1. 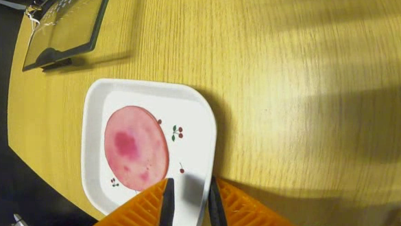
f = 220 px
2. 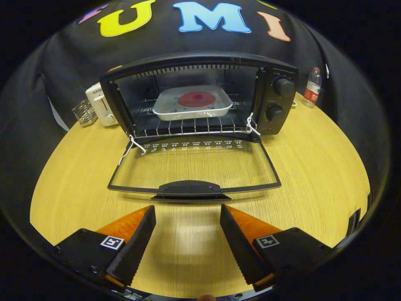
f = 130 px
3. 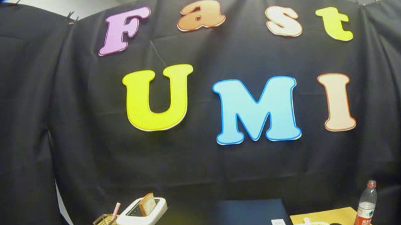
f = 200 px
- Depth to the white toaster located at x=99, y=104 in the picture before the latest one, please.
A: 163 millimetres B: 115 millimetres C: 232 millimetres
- C
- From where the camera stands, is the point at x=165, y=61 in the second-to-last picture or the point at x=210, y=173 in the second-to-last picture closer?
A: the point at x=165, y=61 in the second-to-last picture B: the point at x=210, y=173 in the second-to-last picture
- A
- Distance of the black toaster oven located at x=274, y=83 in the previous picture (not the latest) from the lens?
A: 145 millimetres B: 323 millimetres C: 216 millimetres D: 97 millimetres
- A
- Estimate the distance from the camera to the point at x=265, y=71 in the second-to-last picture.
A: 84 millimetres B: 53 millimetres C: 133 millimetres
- C
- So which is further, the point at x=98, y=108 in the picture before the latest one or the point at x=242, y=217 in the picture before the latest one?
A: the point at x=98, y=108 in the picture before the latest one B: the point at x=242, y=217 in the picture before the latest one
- A
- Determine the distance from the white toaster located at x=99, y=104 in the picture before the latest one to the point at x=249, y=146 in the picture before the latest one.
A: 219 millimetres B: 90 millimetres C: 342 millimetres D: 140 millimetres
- C
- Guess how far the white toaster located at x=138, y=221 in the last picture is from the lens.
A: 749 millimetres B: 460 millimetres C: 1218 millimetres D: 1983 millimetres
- B
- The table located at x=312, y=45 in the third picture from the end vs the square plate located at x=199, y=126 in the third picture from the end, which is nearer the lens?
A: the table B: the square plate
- A
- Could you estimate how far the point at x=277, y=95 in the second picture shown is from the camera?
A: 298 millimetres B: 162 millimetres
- B
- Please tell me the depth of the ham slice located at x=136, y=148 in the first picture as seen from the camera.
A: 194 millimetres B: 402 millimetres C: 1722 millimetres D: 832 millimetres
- A
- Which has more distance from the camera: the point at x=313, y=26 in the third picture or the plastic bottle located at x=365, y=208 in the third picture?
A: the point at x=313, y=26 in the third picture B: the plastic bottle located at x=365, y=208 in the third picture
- A
